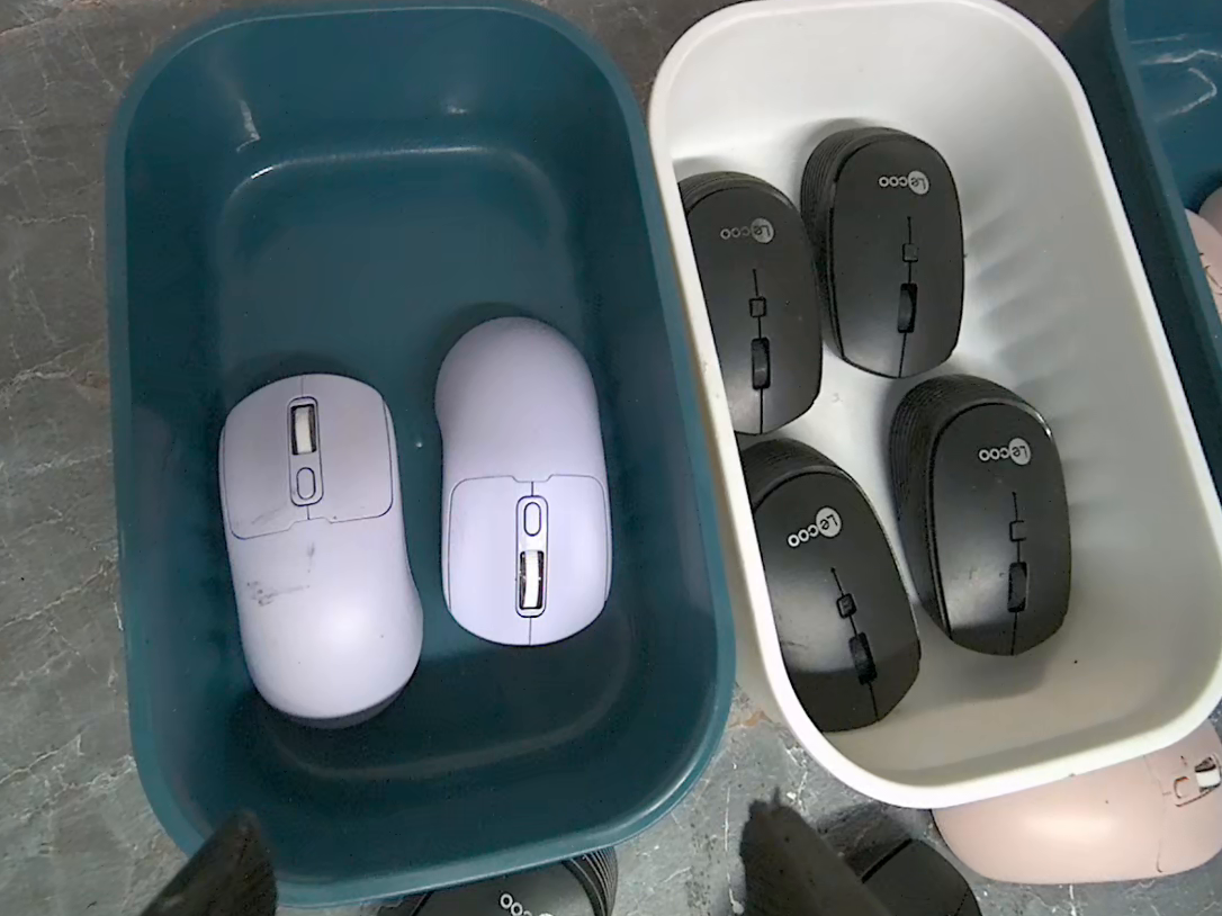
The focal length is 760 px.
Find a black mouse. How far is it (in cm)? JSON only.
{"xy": [877, 195], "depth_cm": 29.1}
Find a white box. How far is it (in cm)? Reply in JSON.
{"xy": [930, 63], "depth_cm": 29.3}
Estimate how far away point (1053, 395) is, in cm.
29.0
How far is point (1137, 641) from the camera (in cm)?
25.9
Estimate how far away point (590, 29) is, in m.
0.326
